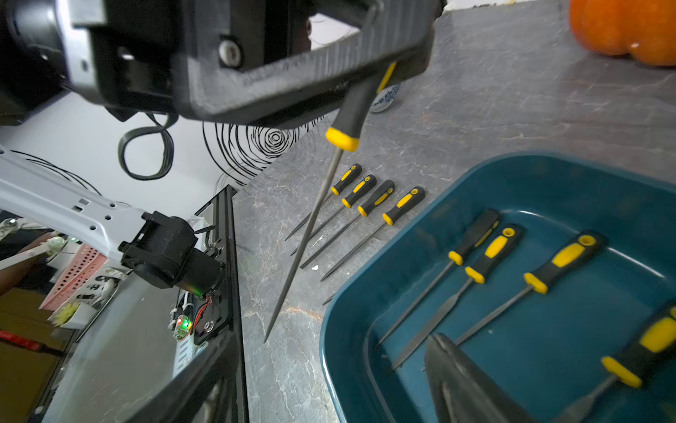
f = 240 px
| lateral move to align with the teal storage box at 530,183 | 18 cm to the right |
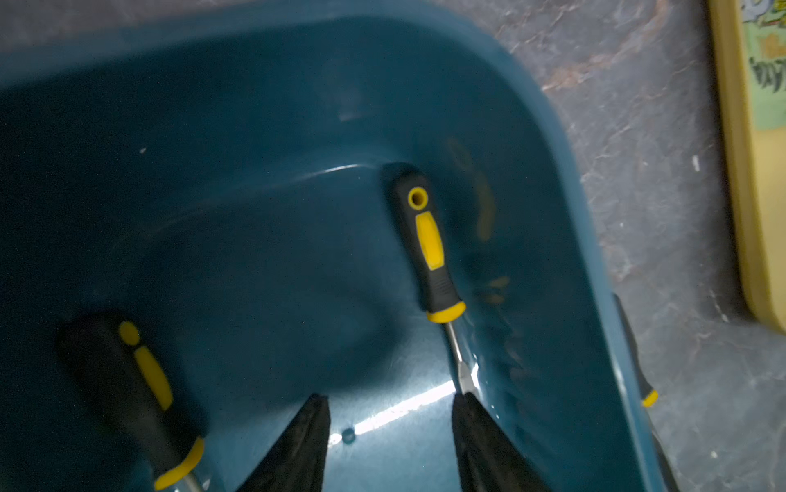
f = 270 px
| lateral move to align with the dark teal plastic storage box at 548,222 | 4 cm to the right |
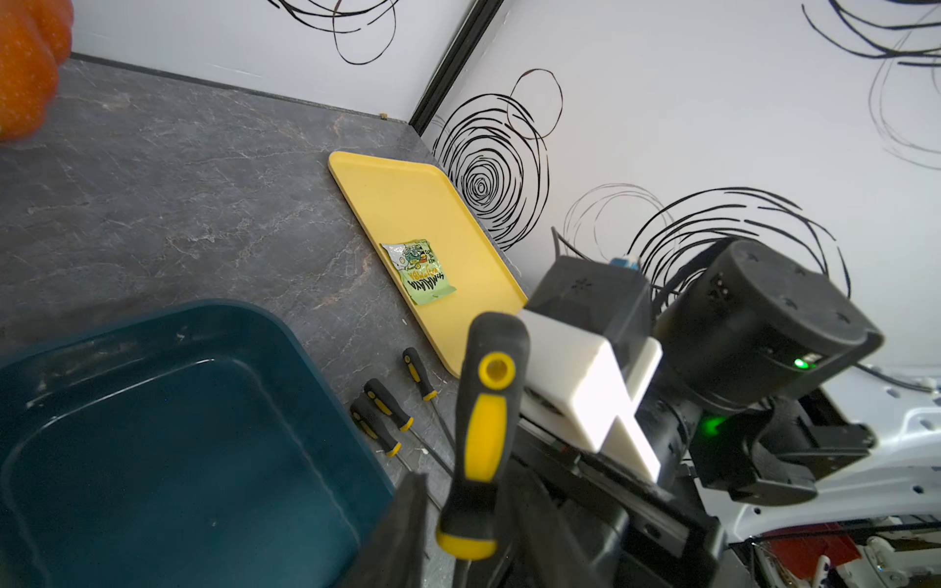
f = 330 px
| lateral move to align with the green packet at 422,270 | 7 cm to the left |
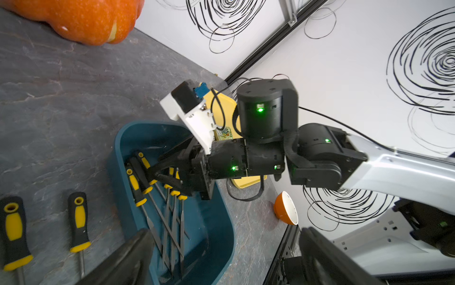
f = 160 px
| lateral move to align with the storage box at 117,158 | 13 cm to the left |
